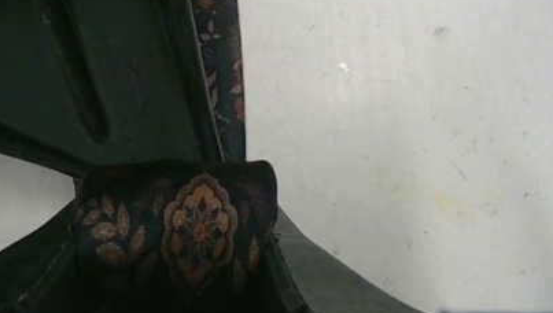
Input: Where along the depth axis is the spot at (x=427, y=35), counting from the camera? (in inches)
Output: 7.0 in
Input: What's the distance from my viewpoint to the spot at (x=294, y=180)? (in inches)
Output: 6.2 in
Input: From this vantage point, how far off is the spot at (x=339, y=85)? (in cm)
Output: 16.9 cm
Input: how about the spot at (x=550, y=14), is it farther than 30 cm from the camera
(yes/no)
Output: no
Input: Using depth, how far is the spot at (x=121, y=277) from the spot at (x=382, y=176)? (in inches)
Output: 3.2 in
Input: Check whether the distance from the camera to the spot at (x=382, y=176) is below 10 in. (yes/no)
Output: yes
